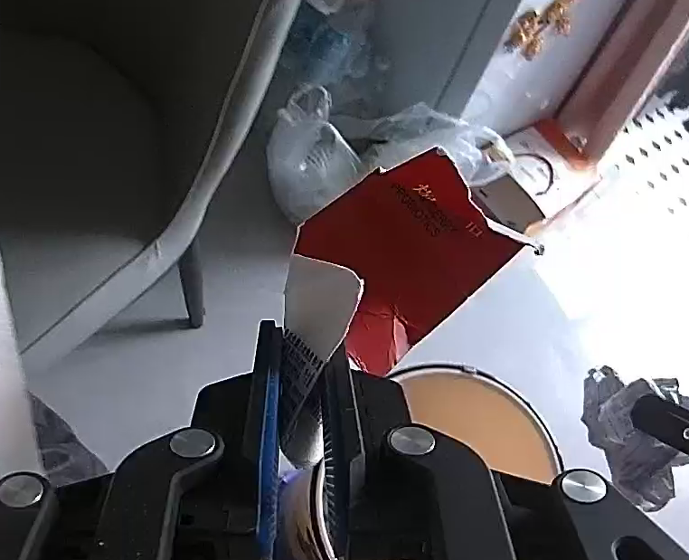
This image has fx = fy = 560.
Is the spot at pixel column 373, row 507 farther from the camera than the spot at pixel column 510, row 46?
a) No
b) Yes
a
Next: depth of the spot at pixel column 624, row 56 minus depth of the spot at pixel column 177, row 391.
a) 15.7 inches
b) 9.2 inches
b
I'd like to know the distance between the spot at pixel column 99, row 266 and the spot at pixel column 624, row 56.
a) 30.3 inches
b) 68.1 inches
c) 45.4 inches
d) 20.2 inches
c
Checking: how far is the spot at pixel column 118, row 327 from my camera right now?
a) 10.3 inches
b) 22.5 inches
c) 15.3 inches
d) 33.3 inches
d
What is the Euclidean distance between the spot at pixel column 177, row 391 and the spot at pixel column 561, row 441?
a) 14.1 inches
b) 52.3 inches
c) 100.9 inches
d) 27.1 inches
d
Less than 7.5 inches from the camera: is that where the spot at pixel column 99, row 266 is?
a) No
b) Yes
a
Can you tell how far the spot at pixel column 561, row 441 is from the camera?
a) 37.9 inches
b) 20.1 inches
a
